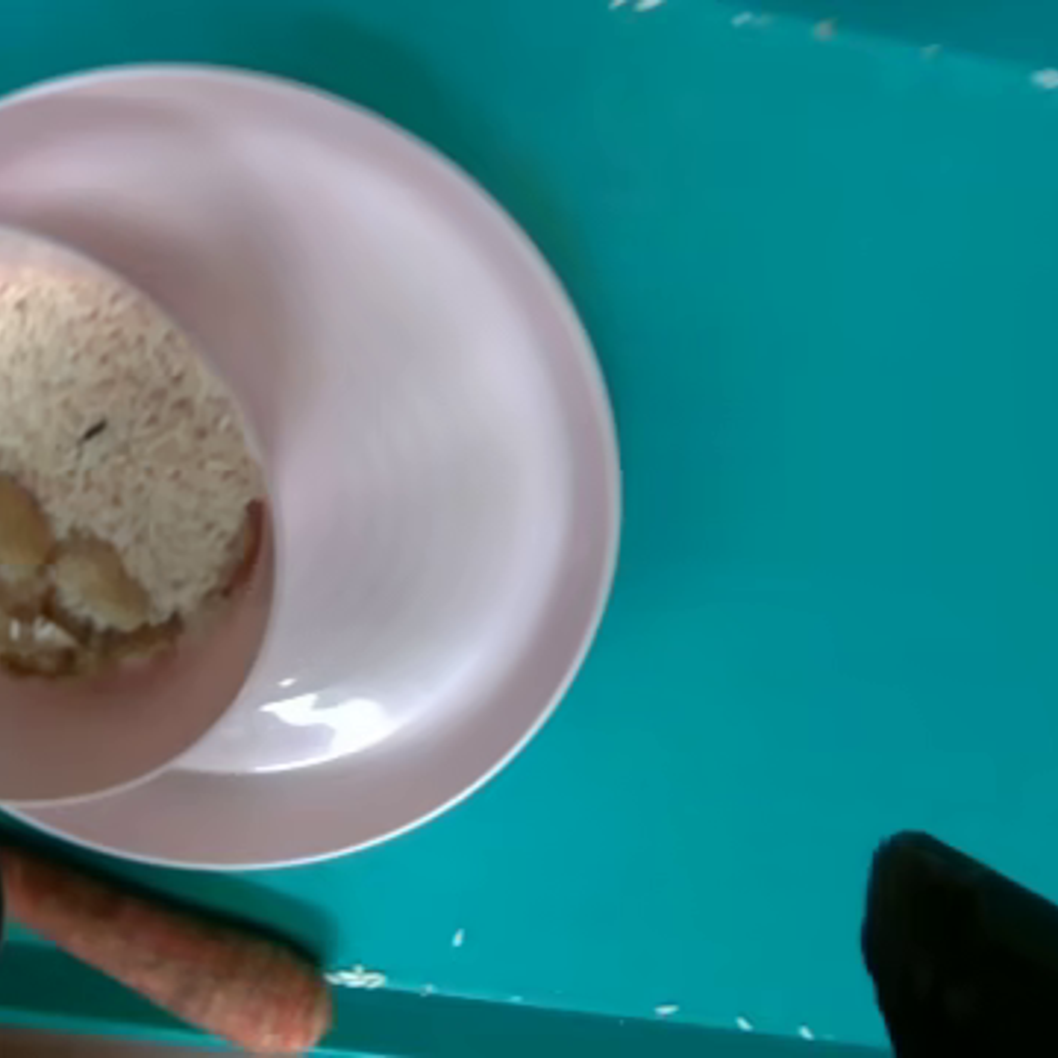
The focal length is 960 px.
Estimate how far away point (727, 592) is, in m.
0.24
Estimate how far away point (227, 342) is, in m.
0.22
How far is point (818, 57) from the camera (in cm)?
20.5
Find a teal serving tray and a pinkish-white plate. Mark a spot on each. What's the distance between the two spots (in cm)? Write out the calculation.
Teal serving tray: pixel (950, 233), depth ≈ 21.7 cm
Pinkish-white plate: pixel (357, 283), depth ≈ 21.3 cm
Difference in the image plane ≈ 13.6 cm
Depth difference = 21.7 − 21.3 = 0.4 cm
Total distance = √(difference in the image plane² + depth difference²) = √(13.6² + 0.4²) = 13.6 cm
